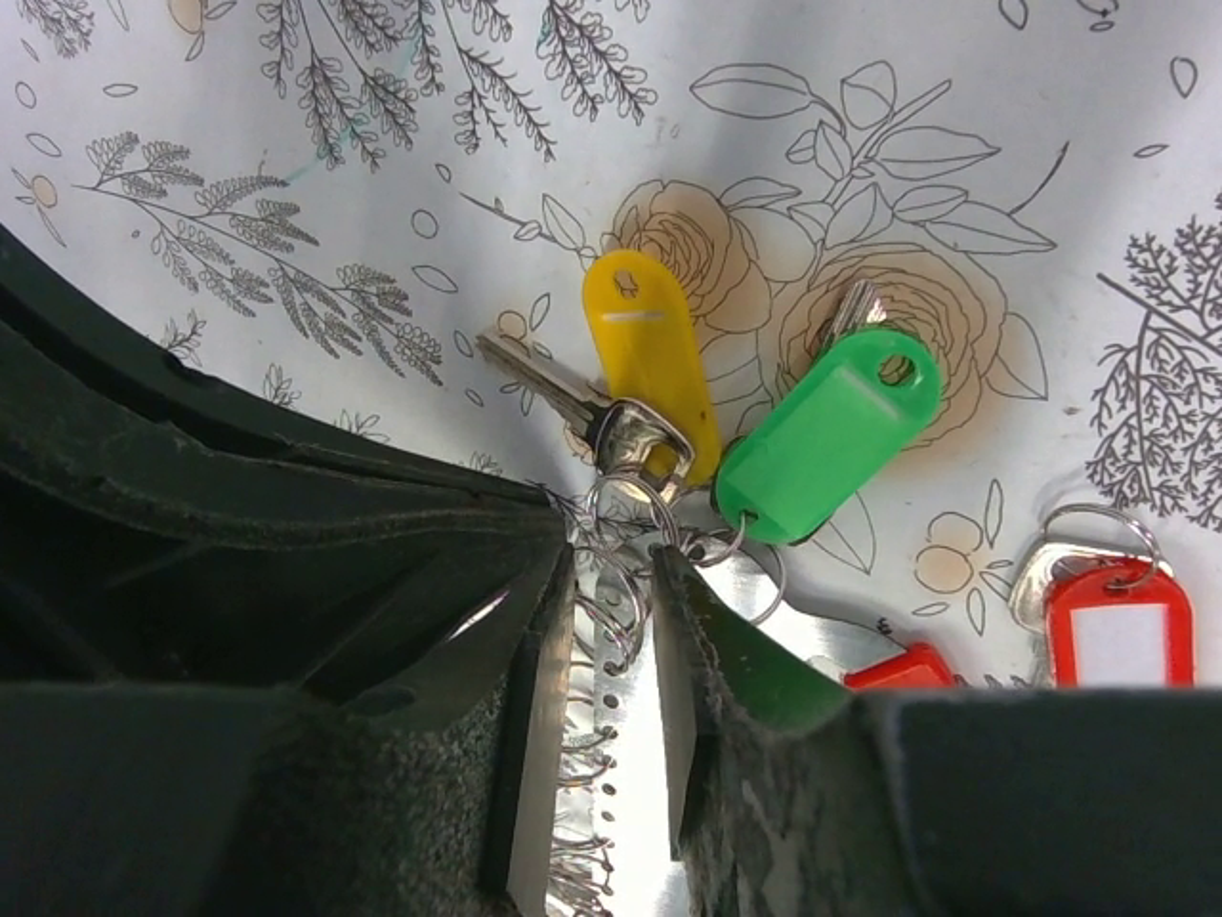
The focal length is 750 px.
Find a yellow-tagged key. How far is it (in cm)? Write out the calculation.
Location: (638, 316)
Edge pixels: (608, 381), (698, 355)
Apparent span = √((698 - 608)² + (381 - 355)²) = 94 px
True span ≈ 1.8 cm
Distance = focal length · true span / apparent span = 750 · 1.8 / 94 = 14.4 cm
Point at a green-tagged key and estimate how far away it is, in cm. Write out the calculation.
Location: (867, 396)
Edge pixels: (745, 519), (921, 343)
Apparent span = √((921 - 745)² + (519 - 343)²) = 249 px
True span ≈ 4.5 cm
Distance = focal length · true span / apparent span = 750 · 4.5 / 249 = 13.6 cm
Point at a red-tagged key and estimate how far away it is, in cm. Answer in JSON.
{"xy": [1117, 635], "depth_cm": 13.2}
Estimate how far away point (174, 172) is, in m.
0.175
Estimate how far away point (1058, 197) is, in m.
0.114
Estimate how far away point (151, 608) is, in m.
0.104
